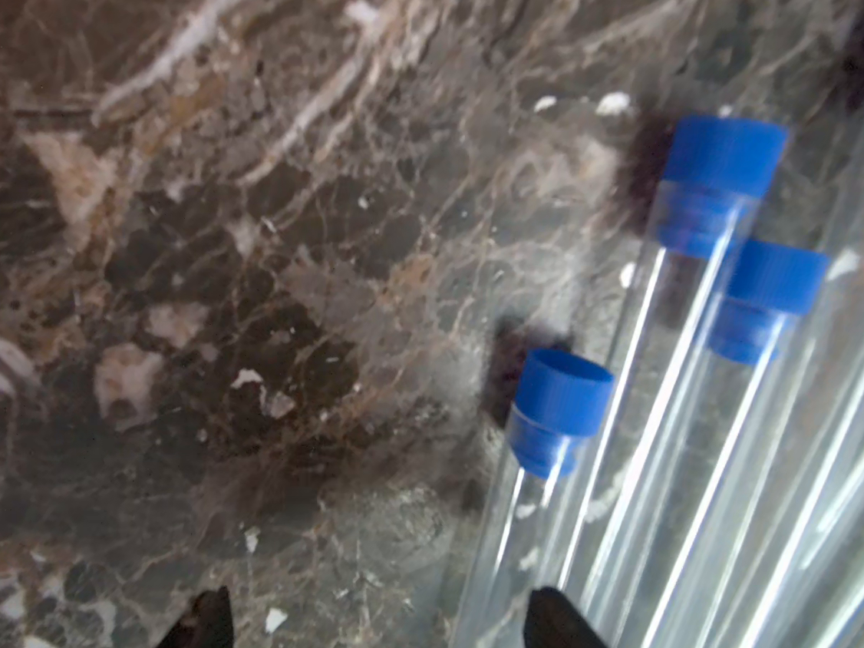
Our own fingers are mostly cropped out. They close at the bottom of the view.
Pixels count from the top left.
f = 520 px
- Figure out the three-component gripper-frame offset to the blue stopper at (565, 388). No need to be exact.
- 3 centimetres right, 4 centimetres up and 1 centimetre forward in the gripper frame.
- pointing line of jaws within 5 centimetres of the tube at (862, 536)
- no
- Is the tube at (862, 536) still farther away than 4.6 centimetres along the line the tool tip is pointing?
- no
